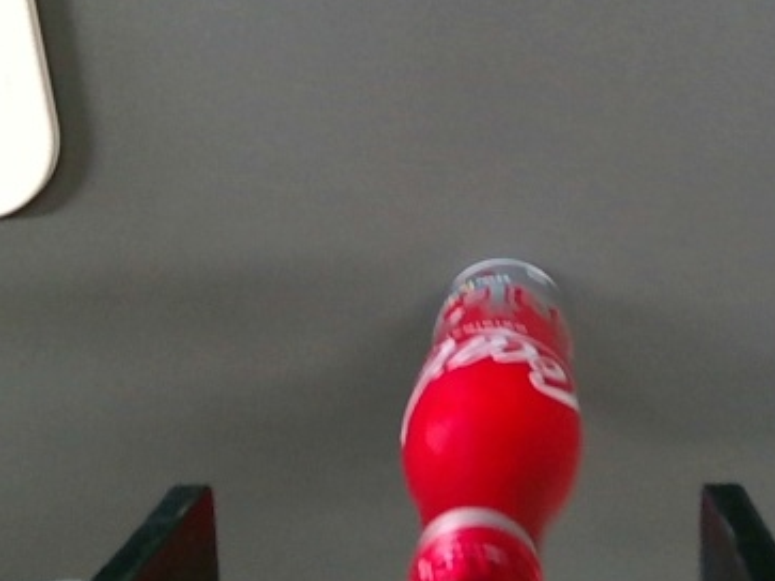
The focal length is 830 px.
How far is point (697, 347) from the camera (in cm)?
32.9
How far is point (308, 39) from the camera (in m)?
0.306
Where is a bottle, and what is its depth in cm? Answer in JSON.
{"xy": [494, 419], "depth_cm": 19.3}
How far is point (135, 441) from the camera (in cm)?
34.1
